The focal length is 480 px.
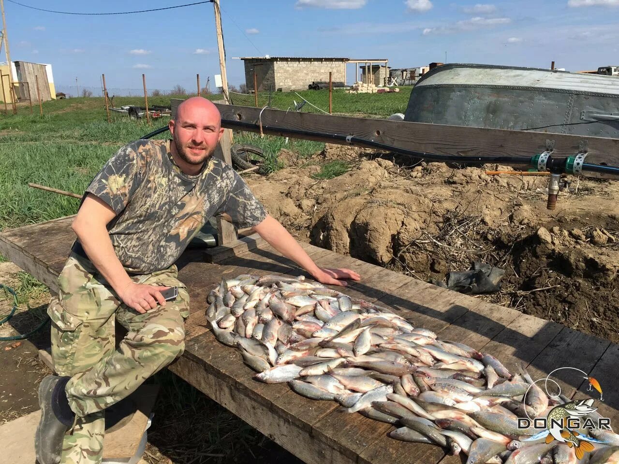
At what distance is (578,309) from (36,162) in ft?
37.5

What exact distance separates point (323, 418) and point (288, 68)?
42.1 meters

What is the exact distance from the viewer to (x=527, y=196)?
7.00 m

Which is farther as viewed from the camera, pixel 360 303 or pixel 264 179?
pixel 264 179

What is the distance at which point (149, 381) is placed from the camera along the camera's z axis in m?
4.44

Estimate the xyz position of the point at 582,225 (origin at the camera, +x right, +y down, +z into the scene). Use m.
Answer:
(3.28, -0.07, 5.81)

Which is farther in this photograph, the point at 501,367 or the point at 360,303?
the point at 360,303

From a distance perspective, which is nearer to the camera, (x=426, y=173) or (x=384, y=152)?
(x=426, y=173)

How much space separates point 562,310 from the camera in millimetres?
5008

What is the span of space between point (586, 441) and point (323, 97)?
31.5m

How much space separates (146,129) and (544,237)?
1565 cm

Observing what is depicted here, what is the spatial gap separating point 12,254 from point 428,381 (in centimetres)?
462

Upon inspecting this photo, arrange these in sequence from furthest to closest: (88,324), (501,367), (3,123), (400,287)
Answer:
(3,123), (400,287), (88,324), (501,367)

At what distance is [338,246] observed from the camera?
648 cm

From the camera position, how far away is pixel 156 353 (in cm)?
286

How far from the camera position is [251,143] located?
40.9 feet

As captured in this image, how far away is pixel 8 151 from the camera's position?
13.1 metres

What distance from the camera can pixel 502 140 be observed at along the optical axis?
2686mm

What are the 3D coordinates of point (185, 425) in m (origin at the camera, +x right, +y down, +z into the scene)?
(-1.07, 1.66, 4.16)

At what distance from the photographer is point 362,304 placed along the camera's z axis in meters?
3.31

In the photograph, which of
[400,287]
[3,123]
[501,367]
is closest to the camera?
[501,367]

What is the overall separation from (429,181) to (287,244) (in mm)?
4844

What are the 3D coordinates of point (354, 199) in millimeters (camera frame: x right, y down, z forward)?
(636, -453, 6816)
